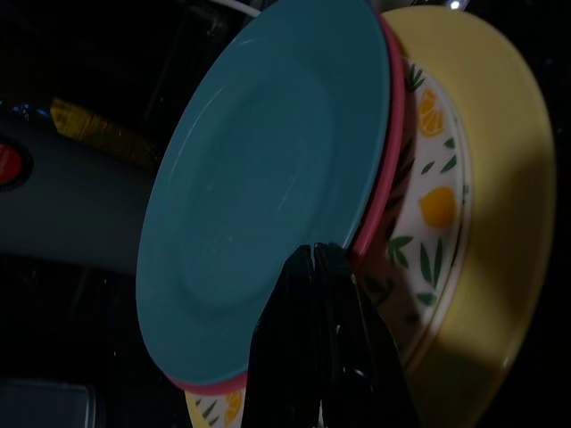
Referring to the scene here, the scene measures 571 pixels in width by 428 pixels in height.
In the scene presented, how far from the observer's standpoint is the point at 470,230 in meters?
0.107

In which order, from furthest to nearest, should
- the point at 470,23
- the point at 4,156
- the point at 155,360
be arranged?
1. the point at 4,156
2. the point at 155,360
3. the point at 470,23

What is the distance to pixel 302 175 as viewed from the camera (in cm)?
15.6

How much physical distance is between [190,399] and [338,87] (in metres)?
0.170

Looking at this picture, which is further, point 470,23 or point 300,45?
point 300,45

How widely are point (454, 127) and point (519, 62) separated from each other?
0.026 metres

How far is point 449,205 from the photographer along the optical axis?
0.375 ft

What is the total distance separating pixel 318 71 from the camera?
6.45 inches

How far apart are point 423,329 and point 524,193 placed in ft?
0.158

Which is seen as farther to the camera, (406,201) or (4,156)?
(4,156)

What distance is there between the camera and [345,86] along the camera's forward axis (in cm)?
14.3

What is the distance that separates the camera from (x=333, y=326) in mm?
72

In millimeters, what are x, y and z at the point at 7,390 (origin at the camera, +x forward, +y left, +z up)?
(349, 273, -176)

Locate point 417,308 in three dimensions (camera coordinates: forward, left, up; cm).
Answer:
(11.1, -4.0, -3.0)

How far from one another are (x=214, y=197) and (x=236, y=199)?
0.027 m

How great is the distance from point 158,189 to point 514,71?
0.218 m

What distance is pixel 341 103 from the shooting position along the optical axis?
14.5 cm

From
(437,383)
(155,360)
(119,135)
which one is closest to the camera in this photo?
(437,383)

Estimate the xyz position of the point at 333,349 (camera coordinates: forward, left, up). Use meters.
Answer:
(0.069, -0.009, -0.027)

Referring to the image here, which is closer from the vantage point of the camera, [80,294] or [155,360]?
[155,360]

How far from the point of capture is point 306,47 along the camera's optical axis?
0.568 ft

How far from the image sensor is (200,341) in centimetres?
16.3

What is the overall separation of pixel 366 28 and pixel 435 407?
12.6cm
